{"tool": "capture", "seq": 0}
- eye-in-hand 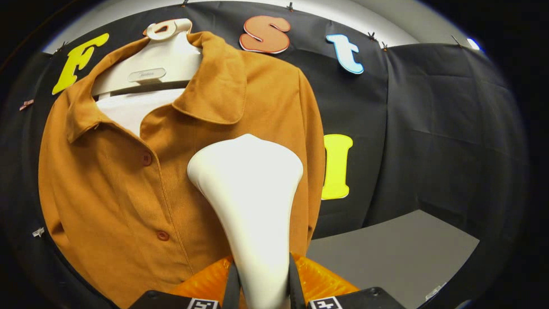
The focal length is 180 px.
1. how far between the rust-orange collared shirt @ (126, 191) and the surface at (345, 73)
roughly 37.5 inches
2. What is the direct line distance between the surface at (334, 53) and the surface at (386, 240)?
It's about 35.6 inches.
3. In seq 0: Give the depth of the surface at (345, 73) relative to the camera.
30.6 inches from the camera.
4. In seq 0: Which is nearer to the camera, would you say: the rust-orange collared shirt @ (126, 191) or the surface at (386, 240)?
The rust-orange collared shirt @ (126, 191) is the nearer one.
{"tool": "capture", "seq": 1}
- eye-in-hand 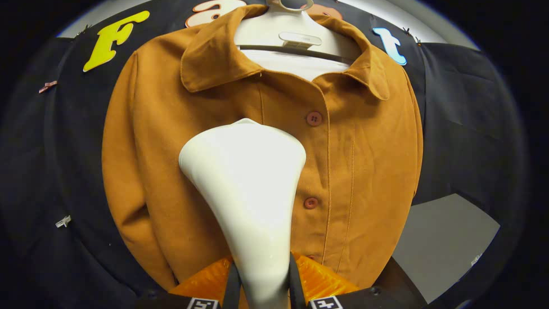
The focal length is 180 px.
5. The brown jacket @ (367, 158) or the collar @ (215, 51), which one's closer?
The collar, I think.
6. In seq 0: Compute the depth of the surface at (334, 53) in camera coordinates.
I'd say 29.3 inches.
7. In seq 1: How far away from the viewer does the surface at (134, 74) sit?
The camera is 5.1 inches from the surface at (134, 74).
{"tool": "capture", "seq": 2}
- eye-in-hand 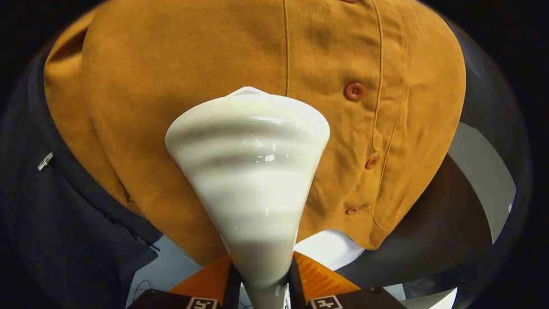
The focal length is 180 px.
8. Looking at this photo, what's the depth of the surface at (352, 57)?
Roughly 4.3 inches.
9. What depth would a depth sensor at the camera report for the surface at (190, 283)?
It's roughly 2.8 inches from the lens.
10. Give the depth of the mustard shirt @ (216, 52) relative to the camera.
The camera is 3.6 inches from the mustard shirt @ (216, 52).
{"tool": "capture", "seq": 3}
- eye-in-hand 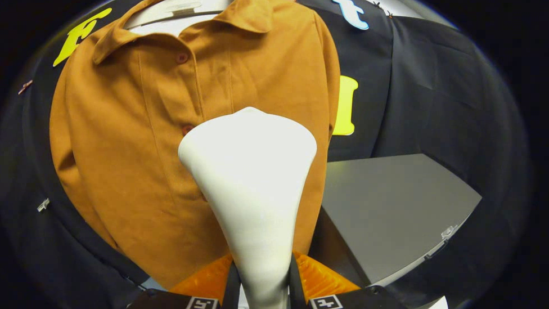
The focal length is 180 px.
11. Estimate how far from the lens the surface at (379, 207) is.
That's 11.0 inches.
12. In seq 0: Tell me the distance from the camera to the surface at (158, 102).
That's 5.8 inches.
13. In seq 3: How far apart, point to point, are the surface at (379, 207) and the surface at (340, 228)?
Around 4.0 inches, point to point.
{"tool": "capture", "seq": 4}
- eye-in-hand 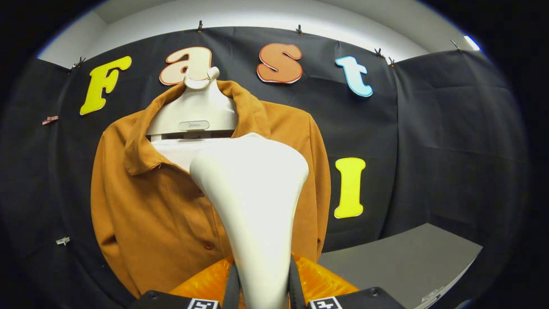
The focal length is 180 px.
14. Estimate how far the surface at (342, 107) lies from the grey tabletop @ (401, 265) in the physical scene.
Somewhere around 30.5 inches.
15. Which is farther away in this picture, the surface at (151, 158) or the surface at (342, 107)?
That's the surface at (342, 107).
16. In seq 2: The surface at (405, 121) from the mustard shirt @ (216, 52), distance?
Looks like 7.0 inches.
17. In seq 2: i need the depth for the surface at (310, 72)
I'd estimate 4.3 inches.
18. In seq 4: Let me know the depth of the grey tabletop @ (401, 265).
It's about 11.0 inches away.
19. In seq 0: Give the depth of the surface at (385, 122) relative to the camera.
Somewhere near 36.0 inches.
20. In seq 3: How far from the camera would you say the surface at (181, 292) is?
Its depth is about 2.4 inches.
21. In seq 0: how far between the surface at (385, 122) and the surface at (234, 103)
Looks like 40.1 inches.
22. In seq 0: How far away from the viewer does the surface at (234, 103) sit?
Somewhere near 6.6 inches.
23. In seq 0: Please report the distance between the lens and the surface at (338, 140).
Estimated at 31.5 inches.
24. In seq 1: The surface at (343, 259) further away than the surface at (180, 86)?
Yes
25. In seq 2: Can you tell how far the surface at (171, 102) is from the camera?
3.8 inches.
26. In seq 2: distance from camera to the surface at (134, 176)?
I'd estimate 4.0 inches.
